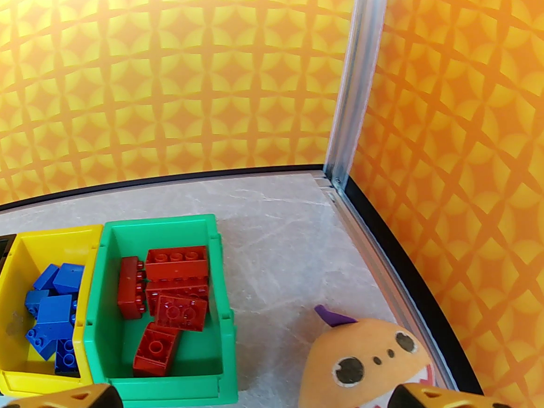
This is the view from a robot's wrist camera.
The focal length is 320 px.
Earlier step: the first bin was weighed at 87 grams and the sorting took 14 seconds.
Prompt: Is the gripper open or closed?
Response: Open

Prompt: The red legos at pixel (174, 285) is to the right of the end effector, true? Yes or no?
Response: No

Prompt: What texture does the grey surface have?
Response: Marble-like veining

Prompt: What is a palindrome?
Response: A palindrome is a word or phrase that reads the same forwards and backwards.

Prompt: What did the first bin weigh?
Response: The first bin weighed 87 grams.

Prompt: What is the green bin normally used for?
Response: Storing small items

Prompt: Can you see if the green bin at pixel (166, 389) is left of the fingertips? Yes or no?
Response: Yes

